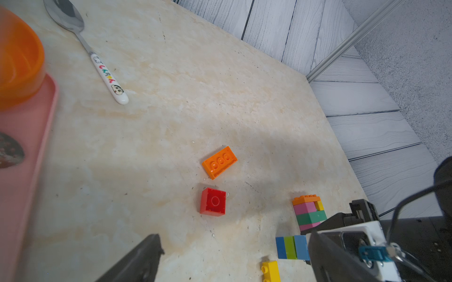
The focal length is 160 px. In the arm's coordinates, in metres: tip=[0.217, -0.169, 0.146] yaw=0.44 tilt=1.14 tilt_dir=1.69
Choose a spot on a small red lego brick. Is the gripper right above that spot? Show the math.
Small red lego brick: at (214, 197)
Going straight down, the gripper lands at: (167, 249)
Gap right in the image: about 0.047 m
Gap up in the image: about 0.061 m
Image right, in the arm's axes = (cos(yaw), sin(yaw)) = (cos(0.44), sin(0.44)) = (0.905, 0.426)
Image up, in the arm's axes = (-sin(yaw), cos(yaw)) = (-0.426, 0.905)
Move = gap right * image right + gap up * image up = 0.047 * (0.905, 0.426) + 0.061 * (-0.426, 0.905) = (0.017, 0.075) m
Target = tip + move = (0.217, -0.169) + (0.017, 0.075) = (0.234, -0.094) m
Distance to move = sqrt(0.017^2 + 0.075^2) = 0.077 m
Lined up (within 0.02 m)? 0.077 >= 0.02, so no
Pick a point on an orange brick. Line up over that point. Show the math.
Orange brick: at (217, 163)
Going straight down, the gripper lands at: (167, 249)
Gap right in the image: about 0.053 m
Gap up in the image: about 0.115 m
Image right, in the arm's axes = (cos(yaw), sin(yaw)) = (cos(0.44), sin(0.44)) = (0.905, 0.426)
Image up, in the arm's axes = (-sin(yaw), cos(yaw)) = (-0.426, 0.905)
Move = gap right * image right + gap up * image up = 0.053 * (0.905, 0.426) + 0.115 * (-0.426, 0.905) = (-0.001, 0.127) m
Target = tip + move = (0.217, -0.169) + (-0.001, 0.127) = (0.216, -0.042) m
Distance to move = sqrt((-0.001)^2 + 0.127^2) = 0.127 m
Already lined up (within 0.02 m)? 0.127 >= 0.02, so no
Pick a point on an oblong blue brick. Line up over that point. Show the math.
Oblong blue brick: at (280, 239)
Going straight down, the gripper lands at: (167, 249)
Gap right in the image: about 0.184 m
Gap up in the image: about 0.017 m
Image right, in the arm's axes = (cos(yaw), sin(yaw)) = (cos(0.44), sin(0.44)) = (0.905, 0.426)
Image up, in the arm's axes = (-sin(yaw), cos(yaw)) = (-0.426, 0.905)
Move = gap right * image right + gap up * image up = 0.184 * (0.905, 0.426) + 0.017 * (-0.426, 0.905) = (0.159, 0.094) m
Target = tip + move = (0.217, -0.169) + (0.159, 0.094) = (0.376, -0.075) m
Distance to move = sqrt(0.159^2 + 0.094^2) = 0.185 m
Already lined up (within 0.02 m)? 0.185 >= 0.02, so no
